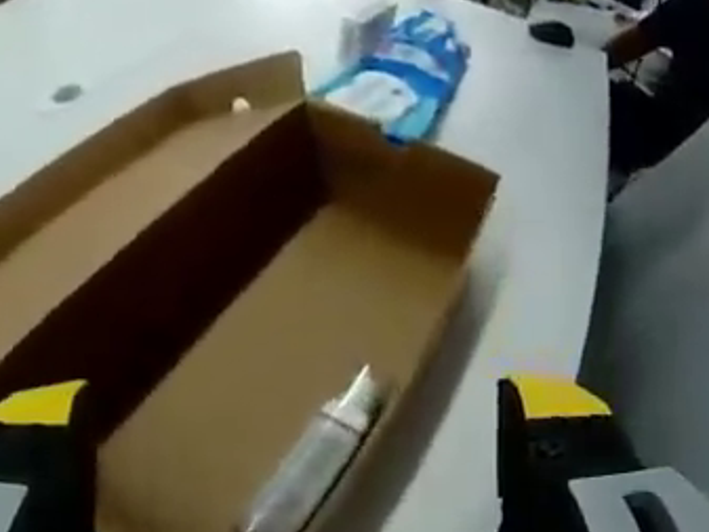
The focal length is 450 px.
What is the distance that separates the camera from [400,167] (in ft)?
1.013

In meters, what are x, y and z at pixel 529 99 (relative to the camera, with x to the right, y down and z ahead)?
(0.236, -0.207, 0.525)

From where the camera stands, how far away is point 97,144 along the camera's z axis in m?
0.320

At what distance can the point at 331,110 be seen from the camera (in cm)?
30.1

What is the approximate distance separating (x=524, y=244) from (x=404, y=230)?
111 mm

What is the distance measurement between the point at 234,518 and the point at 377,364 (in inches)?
5.11

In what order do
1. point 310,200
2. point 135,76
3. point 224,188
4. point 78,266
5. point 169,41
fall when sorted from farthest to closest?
point 169,41
point 135,76
point 310,200
point 224,188
point 78,266

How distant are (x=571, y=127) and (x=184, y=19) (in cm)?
58.9

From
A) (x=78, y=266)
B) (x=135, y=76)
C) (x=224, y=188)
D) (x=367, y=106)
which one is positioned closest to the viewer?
(x=78, y=266)

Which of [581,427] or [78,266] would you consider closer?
[581,427]

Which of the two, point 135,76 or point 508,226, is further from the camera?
point 135,76

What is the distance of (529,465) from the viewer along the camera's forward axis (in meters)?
0.081

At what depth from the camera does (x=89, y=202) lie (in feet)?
1.021

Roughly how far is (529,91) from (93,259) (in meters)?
0.558

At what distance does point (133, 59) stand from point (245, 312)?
0.415 meters

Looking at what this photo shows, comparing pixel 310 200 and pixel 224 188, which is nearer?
pixel 224 188

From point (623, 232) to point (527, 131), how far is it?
0.556 feet

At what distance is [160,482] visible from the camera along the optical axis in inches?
8.48

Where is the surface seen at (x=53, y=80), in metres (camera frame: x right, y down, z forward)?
(-0.389, -0.229, 0.443)

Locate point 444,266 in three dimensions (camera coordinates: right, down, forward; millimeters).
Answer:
(70, 1, 338)

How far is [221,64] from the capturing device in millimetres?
495

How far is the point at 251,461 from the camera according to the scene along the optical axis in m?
0.233

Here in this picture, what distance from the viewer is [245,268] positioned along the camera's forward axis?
12.24 inches
